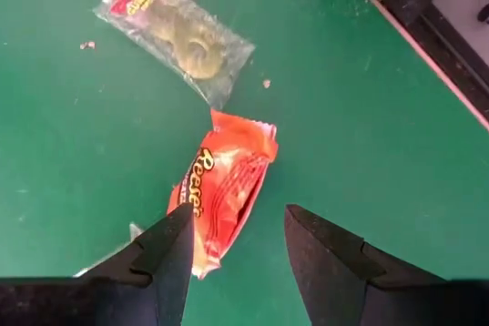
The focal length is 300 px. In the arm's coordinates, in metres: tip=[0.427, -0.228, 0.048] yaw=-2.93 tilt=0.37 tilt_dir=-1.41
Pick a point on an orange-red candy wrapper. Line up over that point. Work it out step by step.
Orange-red candy wrapper: at (220, 185)
Where the gripper would land: (233, 205)
Offset right in the image ≈ -0.006 m
Offset up in the image ≈ 0.010 m
Image right, in the arm's axes = (cos(yaw), sin(yaw)) = (cos(-2.93), sin(-2.93)) = (-0.978, -0.210)
Image up, in the arm's axes = (-sin(yaw), cos(yaw)) = (0.210, -0.978)
Move = offset right · image right + offset up · image up = -0.006 · (-0.978, -0.210) + 0.010 · (0.210, -0.978) = (0.008, -0.009) m
New position = tip + move = (0.427, -0.228) + (0.008, -0.009) = (0.435, -0.237) m
Distance to move = √(0.008² + (-0.009)²) = 0.012 m
Lined up already (within 0.02 m)? 0.012 < 0.02, so yes
